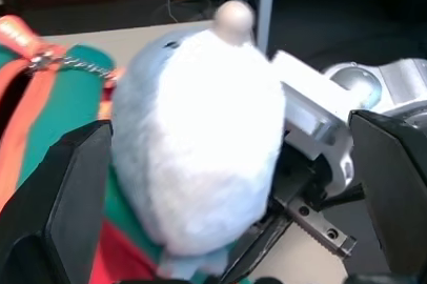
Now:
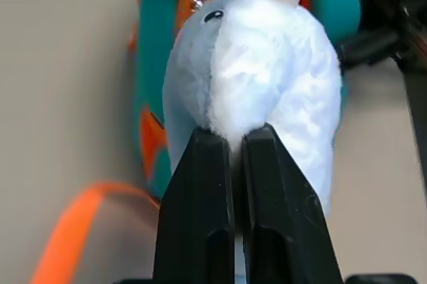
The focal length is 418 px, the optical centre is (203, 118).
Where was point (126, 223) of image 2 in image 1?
out of view
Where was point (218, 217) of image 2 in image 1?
on the gripper
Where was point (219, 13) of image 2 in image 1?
moved
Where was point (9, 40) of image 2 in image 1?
out of view
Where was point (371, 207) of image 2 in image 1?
out of view
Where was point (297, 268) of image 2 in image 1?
on the gripper
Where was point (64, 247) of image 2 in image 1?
out of view
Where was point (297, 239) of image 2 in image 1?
on the gripper
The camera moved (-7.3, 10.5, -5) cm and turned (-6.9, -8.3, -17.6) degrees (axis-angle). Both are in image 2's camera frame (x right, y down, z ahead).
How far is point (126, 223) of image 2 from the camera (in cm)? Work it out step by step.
In image 1: out of view, so can't triangulate
Depth ≈ 33.3 cm
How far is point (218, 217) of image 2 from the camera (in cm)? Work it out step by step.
In image 1: it moves with the camera, so can't triangulate
Depth ≈ 8.2 cm
